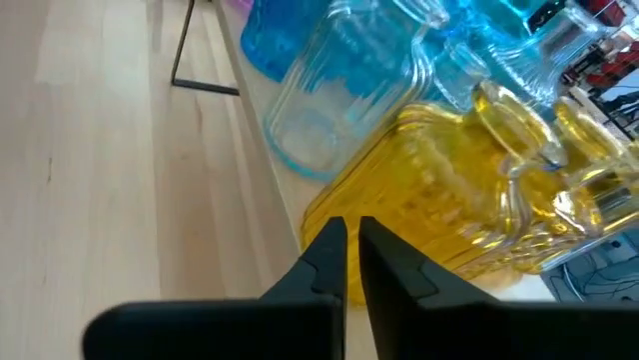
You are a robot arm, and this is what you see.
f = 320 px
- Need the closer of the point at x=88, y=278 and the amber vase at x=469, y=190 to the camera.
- The amber vase at x=469, y=190
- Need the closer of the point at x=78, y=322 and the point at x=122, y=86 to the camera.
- The point at x=78, y=322
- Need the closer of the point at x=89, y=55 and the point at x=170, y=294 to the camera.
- The point at x=170, y=294
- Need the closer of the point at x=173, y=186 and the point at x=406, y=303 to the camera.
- The point at x=406, y=303
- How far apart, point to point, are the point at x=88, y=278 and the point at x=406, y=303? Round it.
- 24cm
